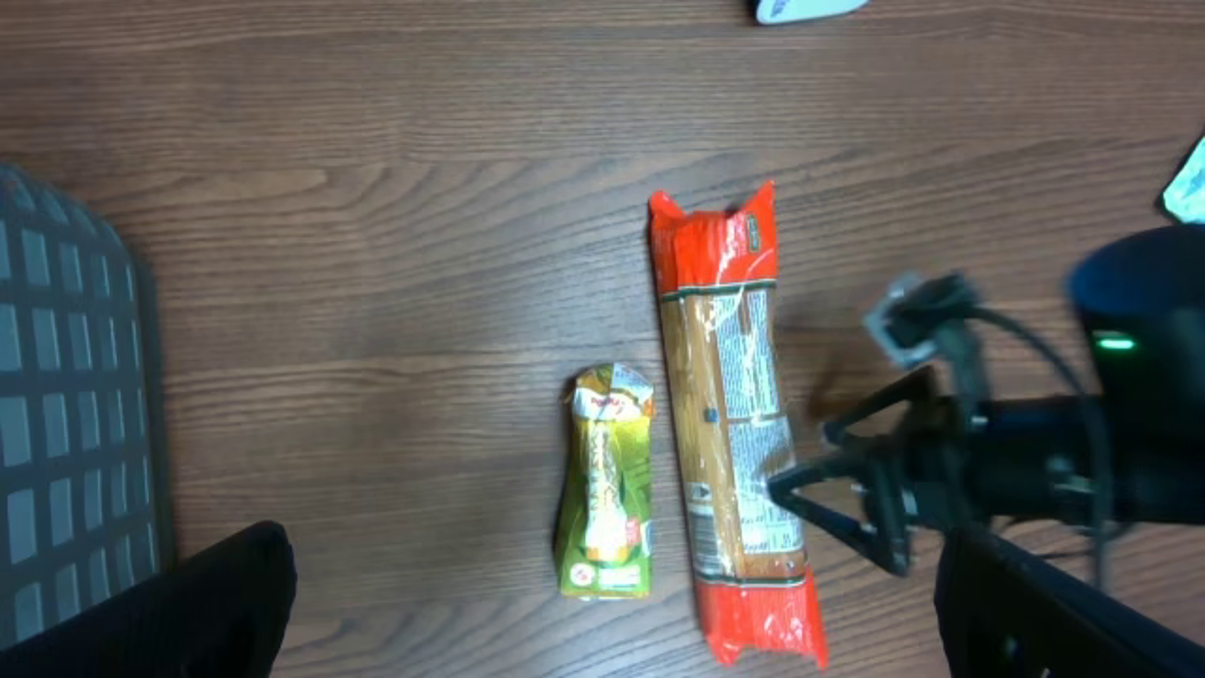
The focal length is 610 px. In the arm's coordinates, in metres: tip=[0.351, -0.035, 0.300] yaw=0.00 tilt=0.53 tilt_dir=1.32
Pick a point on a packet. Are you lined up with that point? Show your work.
Packet: pixel (712, 245)
Going straight down, the gripper lands at: (533, 418)
Error right in the image: about 0.105 m
Error up in the image: about 0.108 m
Image right, in the arm's axes = (cos(yaw), sin(yaw)) = (cos(0.00), sin(0.00)) = (1.000, 0.000)
Image up, in the arm's axes = (-sin(yaw), cos(yaw)) = (0.000, 1.000)
Move = error right * image right + error up * image up = 0.105 * (1.000, 0.000) + 0.108 * (0.000, 1.000) = (0.105, 0.108) m
New position = tip + move = (0.351, -0.035) + (0.105, 0.108) = (0.456, 0.073) m
Length of the move = sqrt(0.105^2 + 0.108^2) = 0.151 m
Lined up (within 0.02 m)? 0.151 >= 0.02, so no
